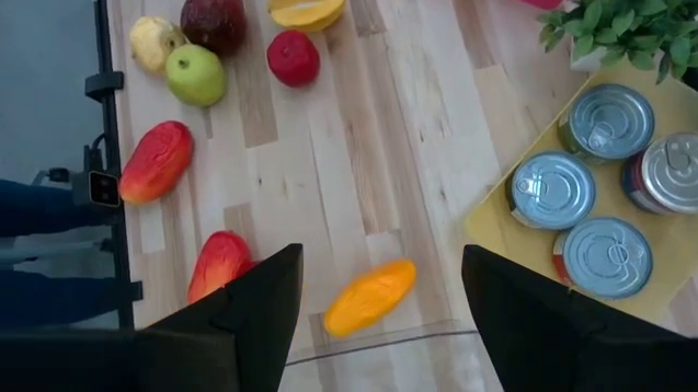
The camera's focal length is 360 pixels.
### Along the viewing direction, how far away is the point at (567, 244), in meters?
0.373 m.

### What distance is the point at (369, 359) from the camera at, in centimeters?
40.9 cm.

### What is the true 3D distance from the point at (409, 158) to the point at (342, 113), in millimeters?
106 mm.

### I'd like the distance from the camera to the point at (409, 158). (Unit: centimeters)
44.4 cm.

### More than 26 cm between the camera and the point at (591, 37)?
Yes.

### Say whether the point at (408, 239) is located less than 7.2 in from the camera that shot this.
No.

